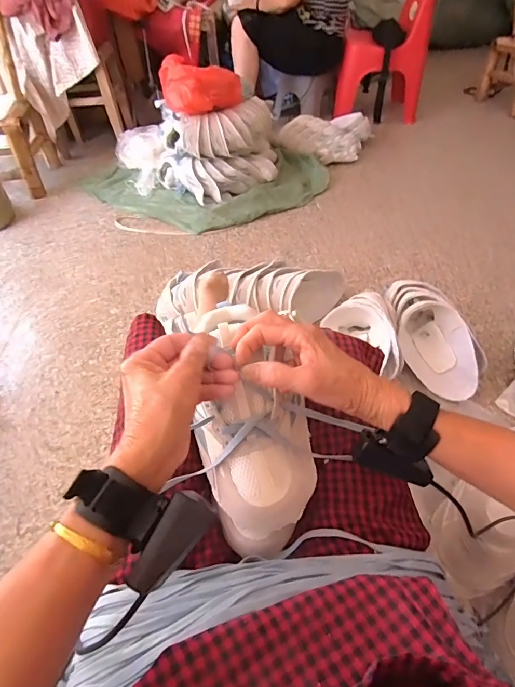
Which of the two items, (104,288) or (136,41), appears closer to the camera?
(104,288)

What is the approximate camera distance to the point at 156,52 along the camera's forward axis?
1723 millimetres

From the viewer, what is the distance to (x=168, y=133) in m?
1.376

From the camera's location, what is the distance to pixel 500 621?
0.611 meters

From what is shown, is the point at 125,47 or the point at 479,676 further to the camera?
the point at 125,47

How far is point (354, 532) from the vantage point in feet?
1.279

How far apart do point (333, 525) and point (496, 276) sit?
1081mm

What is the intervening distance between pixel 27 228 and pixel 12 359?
2.119 feet

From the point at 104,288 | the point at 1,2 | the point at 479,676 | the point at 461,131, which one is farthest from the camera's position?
the point at 461,131

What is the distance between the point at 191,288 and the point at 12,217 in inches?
37.33

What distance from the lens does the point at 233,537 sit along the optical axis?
411 millimetres

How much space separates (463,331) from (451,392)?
14.4 centimetres

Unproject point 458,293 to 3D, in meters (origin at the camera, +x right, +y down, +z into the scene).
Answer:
(0.581, -0.145, 1.134)

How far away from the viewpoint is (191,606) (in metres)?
0.336

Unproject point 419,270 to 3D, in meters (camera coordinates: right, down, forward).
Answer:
(0.499, -0.224, 1.205)

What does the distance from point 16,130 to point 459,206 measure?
1.614 meters

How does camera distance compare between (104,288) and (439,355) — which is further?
(104,288)

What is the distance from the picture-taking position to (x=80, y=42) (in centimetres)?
142.8

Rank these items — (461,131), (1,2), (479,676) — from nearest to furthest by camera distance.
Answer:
(479,676) < (1,2) < (461,131)

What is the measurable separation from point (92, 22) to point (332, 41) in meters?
1.034

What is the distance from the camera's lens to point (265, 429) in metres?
0.393

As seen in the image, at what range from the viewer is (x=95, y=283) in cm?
122.0

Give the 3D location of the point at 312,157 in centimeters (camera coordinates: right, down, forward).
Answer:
(22.3, -75.0, 158.2)
